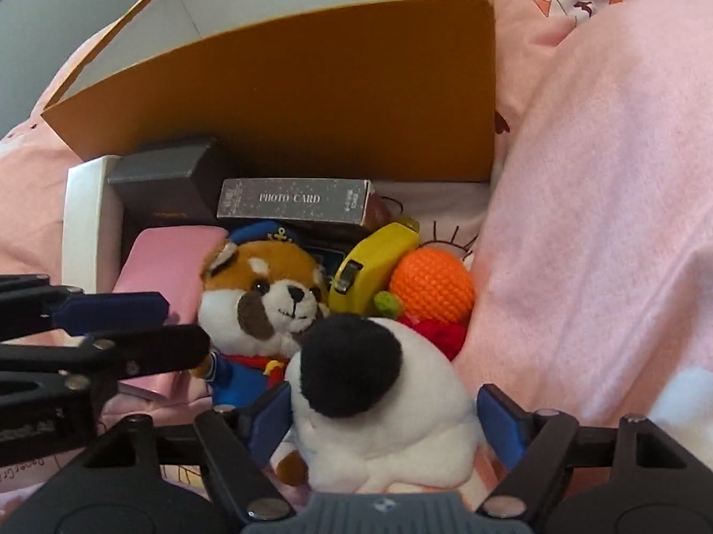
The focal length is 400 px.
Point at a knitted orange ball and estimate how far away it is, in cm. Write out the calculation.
Position in the image: (431, 281)
Edge pixels: (390, 280), (473, 288)
Apparent span = sqrt((473 - 390)^2 + (288 - 280)^2) = 83 px
True span: about 4.0 cm
Depth = focal length * true span / apparent span = 400 * 4.0 / 83 = 19.3 cm
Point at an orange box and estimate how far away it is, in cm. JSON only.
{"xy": [342, 56], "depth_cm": 15.8}
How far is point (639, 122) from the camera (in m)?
0.117
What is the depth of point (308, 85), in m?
0.175
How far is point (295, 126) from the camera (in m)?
0.201
